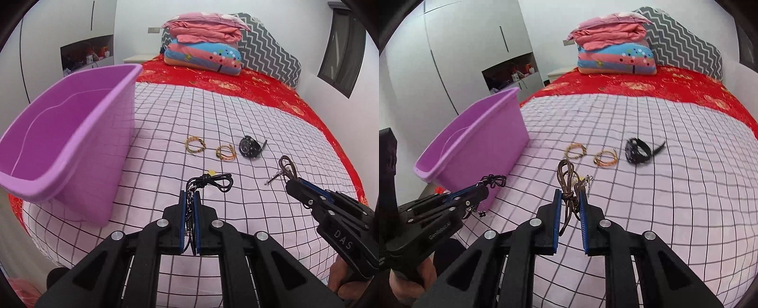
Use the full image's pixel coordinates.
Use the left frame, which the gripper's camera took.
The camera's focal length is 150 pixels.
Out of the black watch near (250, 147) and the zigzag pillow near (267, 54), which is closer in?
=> the black watch
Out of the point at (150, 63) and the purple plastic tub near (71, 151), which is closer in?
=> the purple plastic tub near (71, 151)
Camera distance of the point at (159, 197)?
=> approximately 27.3cm
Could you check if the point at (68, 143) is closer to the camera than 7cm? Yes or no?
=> no
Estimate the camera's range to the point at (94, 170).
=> approximately 16.0cm
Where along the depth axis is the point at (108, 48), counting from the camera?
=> approximately 151.1cm
